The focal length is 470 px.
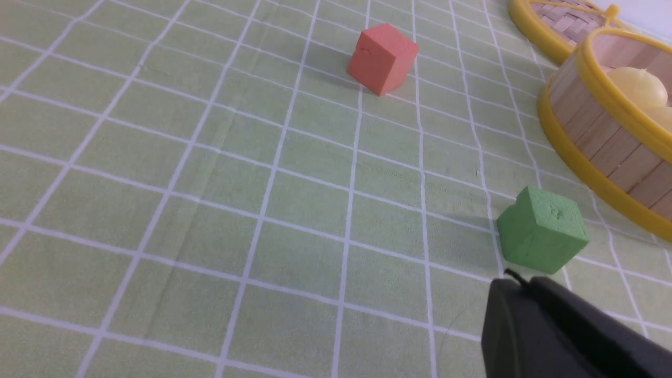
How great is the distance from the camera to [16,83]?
0.256 meters

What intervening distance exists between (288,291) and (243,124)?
0.117 meters

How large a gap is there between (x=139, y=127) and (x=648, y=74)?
15.93 inches

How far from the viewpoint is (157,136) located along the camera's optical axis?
0.263 meters

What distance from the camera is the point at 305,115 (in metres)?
0.318

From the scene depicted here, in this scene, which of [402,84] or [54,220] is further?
[402,84]

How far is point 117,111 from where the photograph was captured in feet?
0.872

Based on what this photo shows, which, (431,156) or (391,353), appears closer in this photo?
(391,353)

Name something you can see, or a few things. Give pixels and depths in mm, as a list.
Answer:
- basket (593, 131): 368 mm
- green cube (544, 239): 272 mm

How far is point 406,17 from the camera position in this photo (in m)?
0.477

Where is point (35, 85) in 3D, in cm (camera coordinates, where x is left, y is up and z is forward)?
(16.5, 6.0, 25.9)

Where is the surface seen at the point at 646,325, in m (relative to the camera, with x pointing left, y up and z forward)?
(-0.187, -0.080, 0.289)

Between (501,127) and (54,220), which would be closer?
(54,220)

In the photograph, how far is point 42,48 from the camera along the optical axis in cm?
28.0

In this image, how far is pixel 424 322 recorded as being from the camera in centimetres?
23.8

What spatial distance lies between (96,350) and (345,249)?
0.123 metres

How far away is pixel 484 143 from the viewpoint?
0.368 meters

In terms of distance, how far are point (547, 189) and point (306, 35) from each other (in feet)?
0.732
